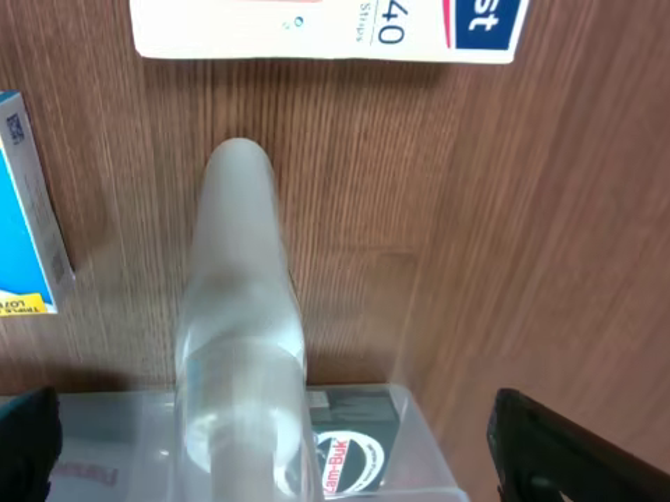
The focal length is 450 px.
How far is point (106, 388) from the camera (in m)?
0.242
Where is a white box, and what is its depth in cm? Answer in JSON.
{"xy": [327, 28], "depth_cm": 12.2}
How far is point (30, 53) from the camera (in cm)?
15.4
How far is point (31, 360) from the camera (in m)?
0.227
